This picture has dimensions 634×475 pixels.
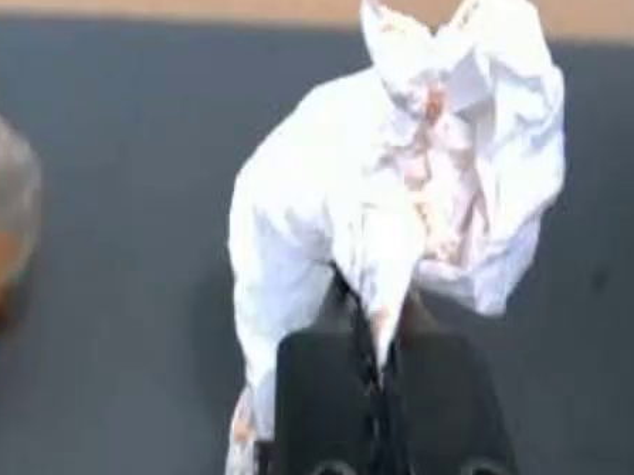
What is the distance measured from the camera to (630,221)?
0.610ft

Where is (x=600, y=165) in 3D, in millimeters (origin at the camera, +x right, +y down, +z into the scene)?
(81, -15, 199)

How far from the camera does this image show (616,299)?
0.170 meters

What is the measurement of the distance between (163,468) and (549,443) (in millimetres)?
82

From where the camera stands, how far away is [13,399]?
15.1cm

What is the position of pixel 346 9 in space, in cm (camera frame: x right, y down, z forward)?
(1.0, -6.0, 24.9)

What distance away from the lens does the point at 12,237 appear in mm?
149

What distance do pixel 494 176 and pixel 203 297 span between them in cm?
7.7

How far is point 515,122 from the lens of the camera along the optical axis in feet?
0.405

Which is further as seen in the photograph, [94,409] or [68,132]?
[68,132]

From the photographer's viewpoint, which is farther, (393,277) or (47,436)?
(47,436)

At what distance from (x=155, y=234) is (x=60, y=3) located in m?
0.106

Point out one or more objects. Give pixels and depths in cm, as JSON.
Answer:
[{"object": "crumpled white tissue", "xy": [417, 180], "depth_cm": 12.3}]

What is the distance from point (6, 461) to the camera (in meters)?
0.142

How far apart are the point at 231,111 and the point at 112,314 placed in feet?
0.222

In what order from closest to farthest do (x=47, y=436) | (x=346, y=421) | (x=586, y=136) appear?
(x=346, y=421), (x=47, y=436), (x=586, y=136)

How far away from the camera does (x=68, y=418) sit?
0.148 metres

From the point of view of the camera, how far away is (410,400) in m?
0.108
